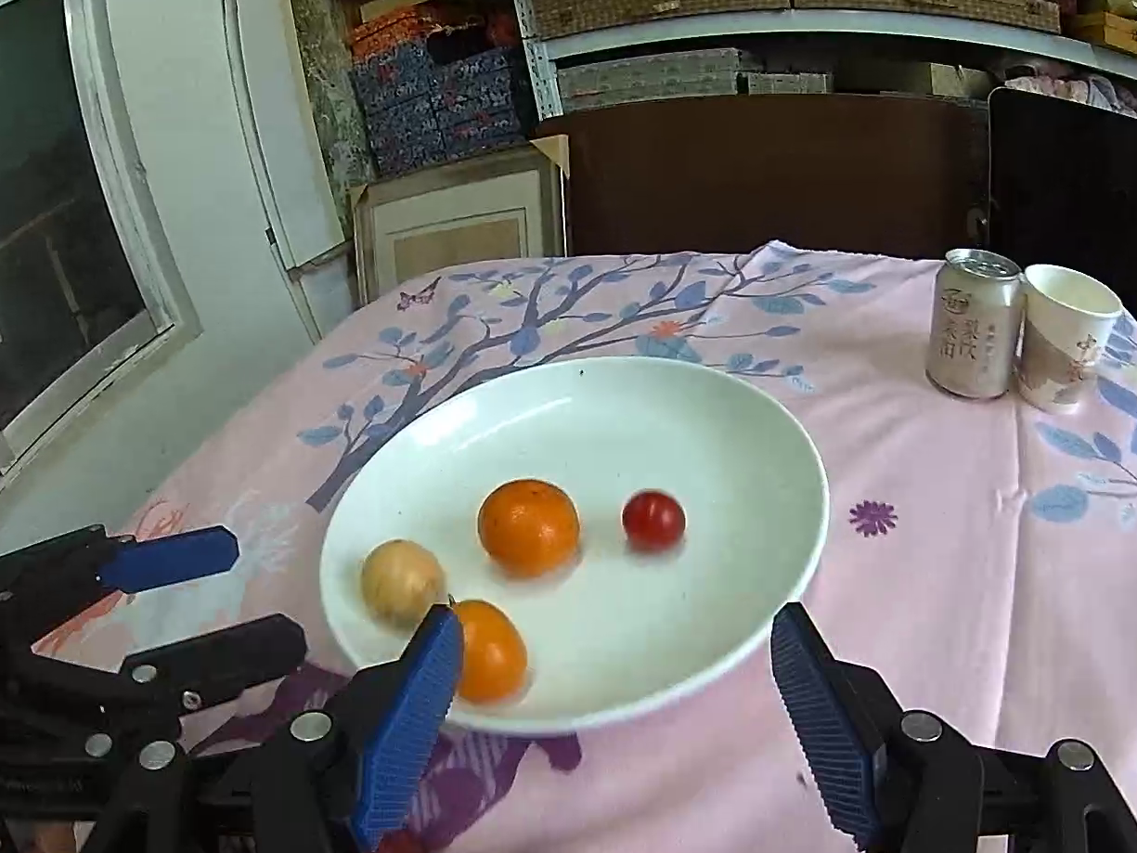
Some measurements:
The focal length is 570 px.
With y growing downward, would a filter keeping objects whose y is greater than the y of the small red tomato at x=650, y=520 keep the paper cup?
no

If you crop this photo a little at a time from the bottom edge, which of the paper cup or the small red tomato at x=650, y=520 gets cut off first?
the small red tomato

If I push the paper cup from its left side, will it move away from the centre or toward the centre of the photo?
away from the centre

If this photo were printed on thin paper and held up to a light, would the small red tomato at x=650, y=520 look to the left or right of the paper cup when seen from the back?
right

